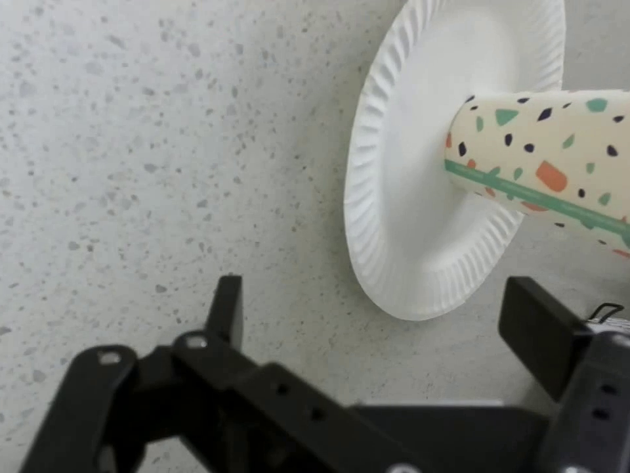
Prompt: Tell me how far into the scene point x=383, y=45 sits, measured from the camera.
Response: 0.229 m

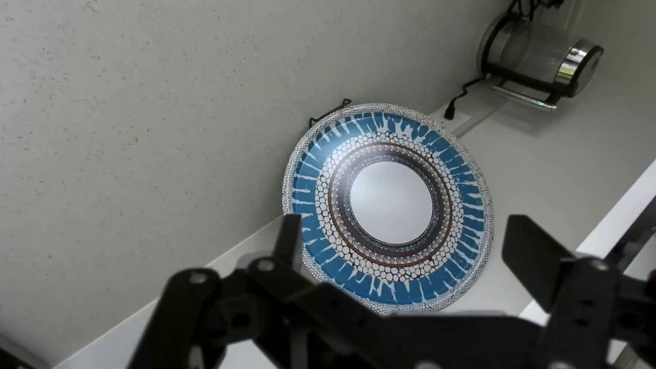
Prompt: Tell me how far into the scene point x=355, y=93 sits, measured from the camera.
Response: 0.789 m

